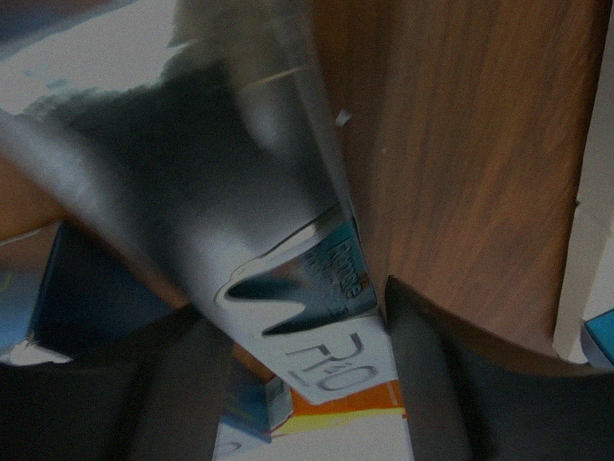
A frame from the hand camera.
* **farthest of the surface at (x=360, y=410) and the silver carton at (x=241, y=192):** surface at (x=360, y=410)
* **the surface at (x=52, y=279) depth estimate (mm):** 104
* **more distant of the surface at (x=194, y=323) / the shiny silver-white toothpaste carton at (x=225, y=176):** surface at (x=194, y=323)
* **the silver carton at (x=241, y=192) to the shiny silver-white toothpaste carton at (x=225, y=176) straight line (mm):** 5
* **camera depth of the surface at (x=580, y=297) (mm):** 224
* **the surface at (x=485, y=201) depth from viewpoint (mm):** 160
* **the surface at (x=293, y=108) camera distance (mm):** 67
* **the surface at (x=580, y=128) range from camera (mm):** 138
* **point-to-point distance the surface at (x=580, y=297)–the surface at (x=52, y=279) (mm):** 263
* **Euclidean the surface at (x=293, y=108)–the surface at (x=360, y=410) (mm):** 232
